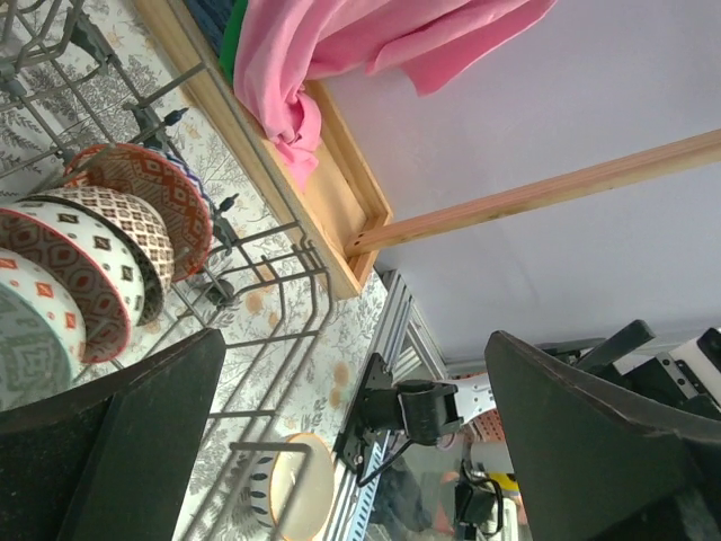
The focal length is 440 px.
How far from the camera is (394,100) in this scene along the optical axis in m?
0.687

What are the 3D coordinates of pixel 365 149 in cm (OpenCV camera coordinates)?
(0.3, -21.9, 75.6)

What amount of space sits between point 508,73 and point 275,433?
57.8 centimetres

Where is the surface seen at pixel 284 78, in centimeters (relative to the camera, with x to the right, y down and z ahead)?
(-9.6, -23.8, 52.5)

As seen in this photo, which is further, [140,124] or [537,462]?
[140,124]

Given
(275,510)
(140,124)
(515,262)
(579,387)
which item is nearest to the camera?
(579,387)

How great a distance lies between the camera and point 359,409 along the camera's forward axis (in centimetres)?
68.0

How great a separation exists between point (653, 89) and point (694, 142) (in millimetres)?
122

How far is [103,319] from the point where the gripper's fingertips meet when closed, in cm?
19.3

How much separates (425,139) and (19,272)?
1.956ft

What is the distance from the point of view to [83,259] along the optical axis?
0.244m

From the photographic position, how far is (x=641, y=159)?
519 mm

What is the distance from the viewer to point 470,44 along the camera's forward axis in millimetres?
565

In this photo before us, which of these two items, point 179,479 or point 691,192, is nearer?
point 179,479

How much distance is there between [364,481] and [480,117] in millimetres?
563

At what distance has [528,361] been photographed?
0.112m

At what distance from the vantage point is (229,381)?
1.624 feet

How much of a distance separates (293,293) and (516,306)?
476 mm

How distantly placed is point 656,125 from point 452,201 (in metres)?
0.311

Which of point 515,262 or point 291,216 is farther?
point 515,262

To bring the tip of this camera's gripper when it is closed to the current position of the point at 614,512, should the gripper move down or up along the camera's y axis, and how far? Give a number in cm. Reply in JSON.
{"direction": "down", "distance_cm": 2.2}

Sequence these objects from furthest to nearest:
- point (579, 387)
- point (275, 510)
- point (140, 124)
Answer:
point (275, 510)
point (140, 124)
point (579, 387)

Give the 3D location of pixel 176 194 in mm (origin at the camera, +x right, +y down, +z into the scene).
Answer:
(-138, -60, 321)

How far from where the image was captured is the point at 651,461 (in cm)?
6.4

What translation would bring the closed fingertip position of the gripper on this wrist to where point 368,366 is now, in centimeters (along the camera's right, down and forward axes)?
(1.2, 13.7, 60.1)

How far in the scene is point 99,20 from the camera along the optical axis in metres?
0.442

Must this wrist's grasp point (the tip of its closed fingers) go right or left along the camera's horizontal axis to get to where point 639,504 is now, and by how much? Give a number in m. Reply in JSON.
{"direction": "right", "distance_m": 0.047}
